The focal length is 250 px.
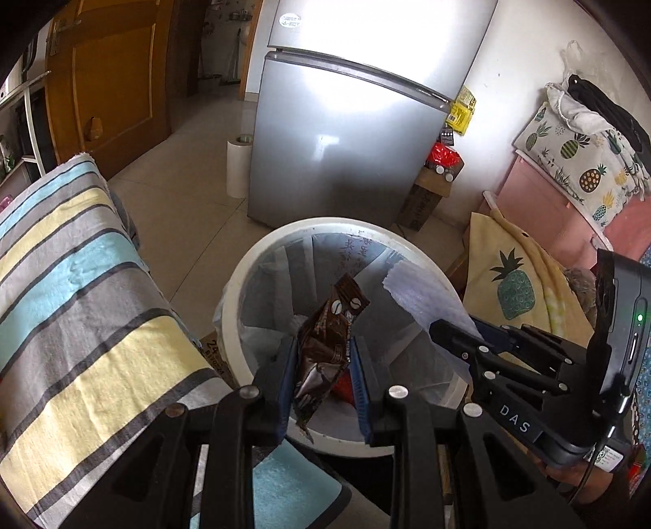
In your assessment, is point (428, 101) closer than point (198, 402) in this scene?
No

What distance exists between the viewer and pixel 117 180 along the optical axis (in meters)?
0.880

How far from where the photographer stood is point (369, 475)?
21.8 centimetres

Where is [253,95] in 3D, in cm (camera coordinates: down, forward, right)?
(-178.0, 186.8, -66.2)

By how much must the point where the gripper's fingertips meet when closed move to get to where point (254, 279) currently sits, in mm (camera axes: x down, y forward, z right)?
(-35, 95, -62)

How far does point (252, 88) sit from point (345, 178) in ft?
6.776

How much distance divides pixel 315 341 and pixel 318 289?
0.770ft

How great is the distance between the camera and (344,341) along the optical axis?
11.7 cm

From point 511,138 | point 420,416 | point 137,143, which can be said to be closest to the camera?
point 420,416

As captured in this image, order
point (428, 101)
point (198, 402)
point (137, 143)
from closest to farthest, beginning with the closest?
1. point (198, 402)
2. point (428, 101)
3. point (137, 143)

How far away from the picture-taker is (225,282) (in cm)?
72.3

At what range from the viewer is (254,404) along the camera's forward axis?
70 millimetres

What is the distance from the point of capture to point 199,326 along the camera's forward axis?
0.624 metres

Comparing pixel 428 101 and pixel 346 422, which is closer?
pixel 346 422

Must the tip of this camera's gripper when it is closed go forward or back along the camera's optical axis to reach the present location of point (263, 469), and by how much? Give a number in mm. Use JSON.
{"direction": "back", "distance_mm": 37}

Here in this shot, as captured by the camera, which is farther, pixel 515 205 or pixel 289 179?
pixel 515 205

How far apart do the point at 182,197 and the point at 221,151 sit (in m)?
0.474

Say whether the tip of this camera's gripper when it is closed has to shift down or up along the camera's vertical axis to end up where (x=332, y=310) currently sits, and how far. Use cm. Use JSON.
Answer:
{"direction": "up", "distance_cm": 2.0}

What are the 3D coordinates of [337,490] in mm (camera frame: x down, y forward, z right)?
(111, 97, 8)

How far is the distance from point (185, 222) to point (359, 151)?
66.7cm

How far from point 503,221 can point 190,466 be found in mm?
710

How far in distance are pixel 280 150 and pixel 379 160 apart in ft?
0.894

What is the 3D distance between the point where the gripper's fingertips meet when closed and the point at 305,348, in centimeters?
2.1

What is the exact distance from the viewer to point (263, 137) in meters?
0.607

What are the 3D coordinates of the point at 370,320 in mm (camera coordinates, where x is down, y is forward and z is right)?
(58, 349, 70)

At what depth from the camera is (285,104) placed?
1.697ft

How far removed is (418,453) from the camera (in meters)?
0.049
